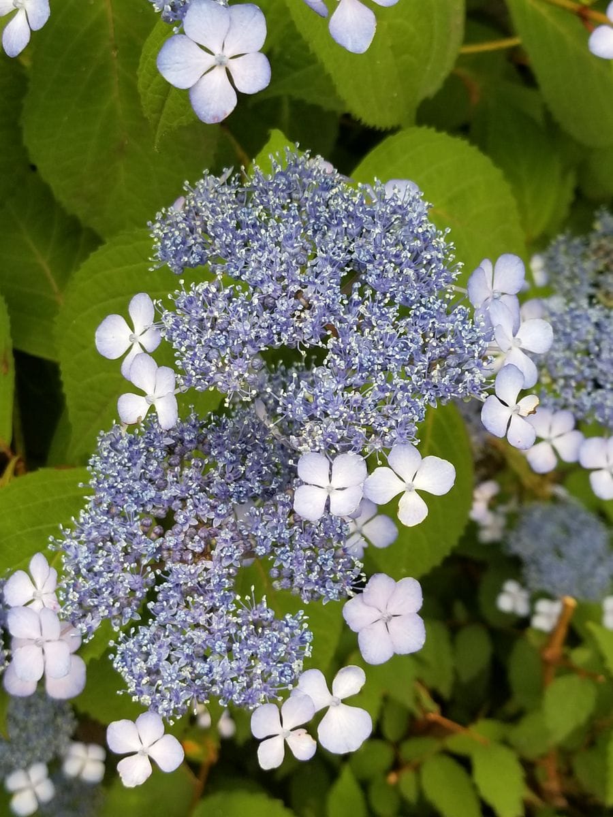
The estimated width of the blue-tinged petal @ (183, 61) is 1.4 cm.
